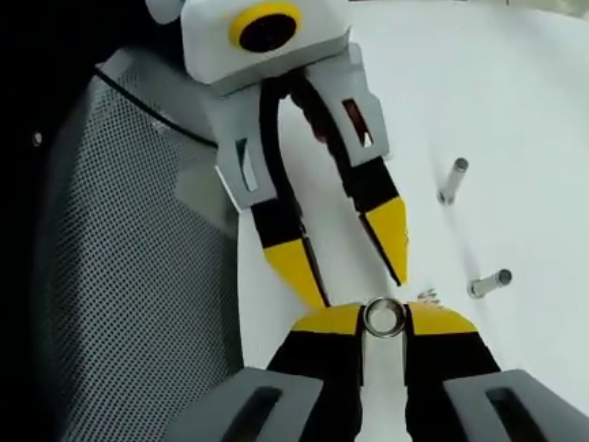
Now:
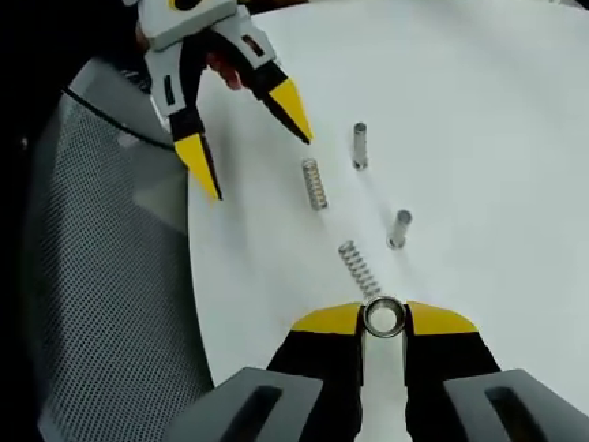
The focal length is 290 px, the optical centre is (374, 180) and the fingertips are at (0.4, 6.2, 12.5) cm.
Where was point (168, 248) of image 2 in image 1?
[211, 252]
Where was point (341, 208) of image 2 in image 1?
[422, 246]
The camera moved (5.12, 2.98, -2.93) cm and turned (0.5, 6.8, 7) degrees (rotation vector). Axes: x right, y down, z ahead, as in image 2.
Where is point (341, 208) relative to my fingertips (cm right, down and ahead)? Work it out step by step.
Same point in image 1: (422, 246)
Lens distortion: small
Corrected for the turn = (422, 246) rotated by (-0.5, -6.8, -7) degrees = (395, 244)
Shift in x = 395 - 341 = 54 px
Pixels from centre = 395 - 374 = 21 px
Depth = (focal length · move right - pixels from centre · move ahead) / shift = (290 · 5.12 - 21 · (-2.93)) / 54 = (1484.8 - (-61.53)) / 54 = 1546.33 / 54 = 28.6 cm
Right of the camera = (x - centre x) · depth / focal length = (341 - 374) · 28.6 / 290 = -3.3 cm
Down from the camera = (y - centre y) · depth / focal length = (208 - 180) · 28.6 / 290 = 2.8 cm
From the fingertips = (right, down, depth) - fingertips = (-3.3, 2.8, 28.6) - (0.4, 6.2, 12.5) = (-3.7, -3.4, 16.1) cm
Between the fingers? no
